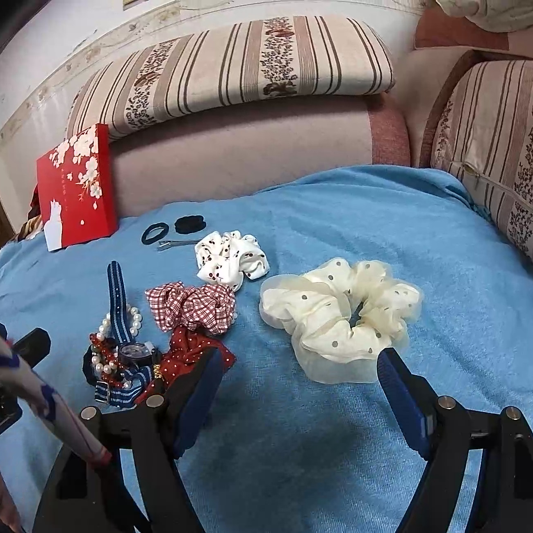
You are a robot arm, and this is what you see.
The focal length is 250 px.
Scanning the picture left to right like English text, which would you reach first, the white dotted scrunchie at (314,304) or the red-and-white checked fabric scrunchie at (207,306)?
[A] the red-and-white checked fabric scrunchie [B] the white dotted scrunchie
[A] the red-and-white checked fabric scrunchie
Suppose the picture is spun 180°: on which side of the red-and-white checked fabric scrunchie at (207,306) does the white dotted scrunchie at (314,304) land, left or right?
[A] right [B] left
[B] left
